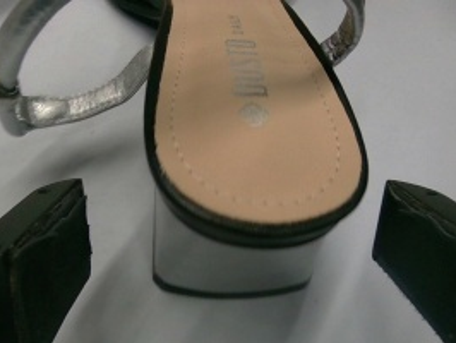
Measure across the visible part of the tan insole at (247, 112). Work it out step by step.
Actual size ≈ 4.6 cm
Edge pixels: (156, 112), (345, 112)
Apparent size = 345 - 156 = 189 px
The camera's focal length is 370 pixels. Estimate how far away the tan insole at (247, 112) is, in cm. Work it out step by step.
Distance = focal length · actual size / apparent size = 370 · 4.6 / 189 = 9.0 cm
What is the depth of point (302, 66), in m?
0.099
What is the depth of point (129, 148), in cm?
14.3
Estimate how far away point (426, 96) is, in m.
0.173
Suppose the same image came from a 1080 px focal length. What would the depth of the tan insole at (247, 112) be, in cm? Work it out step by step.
Distance = focal length · actual size / apparent size = 1080 · 4.6 / 189 = 26.3 cm
